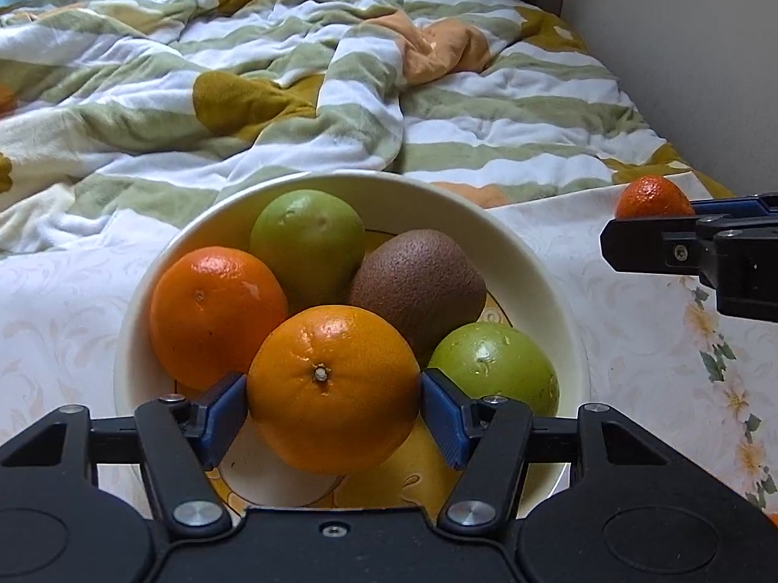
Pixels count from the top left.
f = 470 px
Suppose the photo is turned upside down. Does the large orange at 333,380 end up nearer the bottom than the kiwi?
no
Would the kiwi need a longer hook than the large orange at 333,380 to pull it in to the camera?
yes
